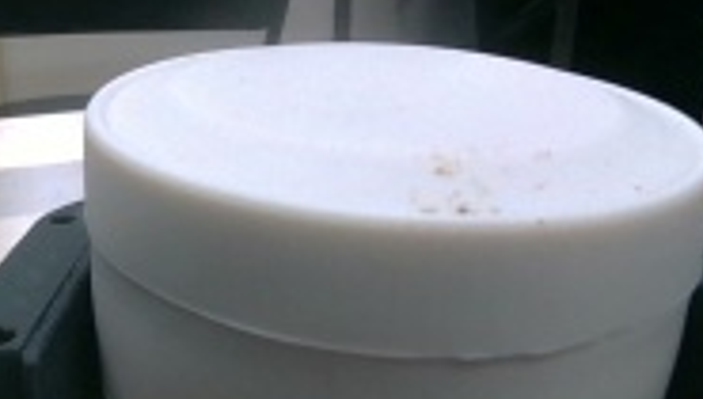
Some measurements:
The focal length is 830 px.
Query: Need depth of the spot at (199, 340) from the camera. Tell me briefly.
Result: The camera sees the spot at (199, 340) at a depth of 6.5 centimetres.
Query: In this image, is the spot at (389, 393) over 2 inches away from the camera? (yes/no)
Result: yes
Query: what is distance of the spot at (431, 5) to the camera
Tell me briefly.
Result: The spot at (431, 5) appears at a camera distance of 154.4 centimetres.
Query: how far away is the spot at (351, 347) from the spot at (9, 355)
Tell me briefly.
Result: A string stretched from the spot at (9, 355) to the spot at (351, 347) would measure 3.0 centimetres.
